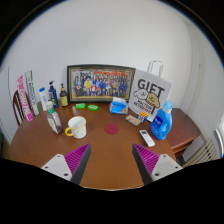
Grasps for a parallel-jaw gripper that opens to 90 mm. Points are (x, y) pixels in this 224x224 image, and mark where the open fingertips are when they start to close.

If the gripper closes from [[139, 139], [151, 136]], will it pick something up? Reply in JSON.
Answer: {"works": true}

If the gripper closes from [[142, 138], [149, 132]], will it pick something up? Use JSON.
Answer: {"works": false, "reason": "finger_hits_object"}

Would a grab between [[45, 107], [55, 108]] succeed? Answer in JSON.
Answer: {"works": true}

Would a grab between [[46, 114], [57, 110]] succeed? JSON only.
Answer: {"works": false, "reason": "misses"}

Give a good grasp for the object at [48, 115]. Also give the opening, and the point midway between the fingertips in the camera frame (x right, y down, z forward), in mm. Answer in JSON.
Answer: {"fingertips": [[45, 110], [55, 106]], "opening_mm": 61, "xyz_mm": [-318, -14, 363]}

